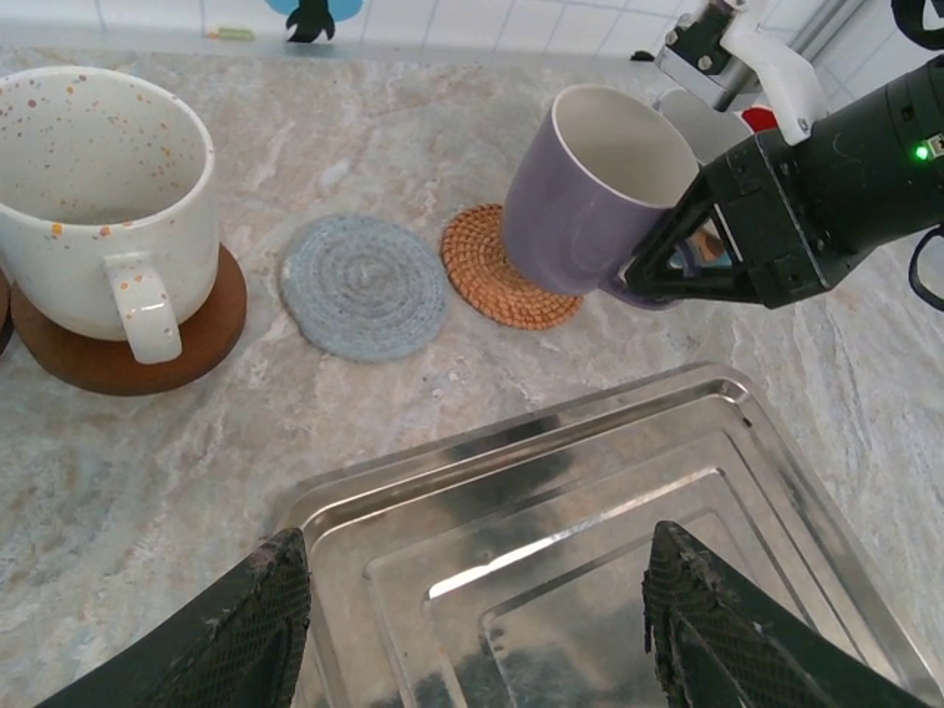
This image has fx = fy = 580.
**Suppose the camera sits at the origin with axes x right, y up, z backward. Where, in centimeters, is the purple cup?**
(8.4, 11.6, -35.1)

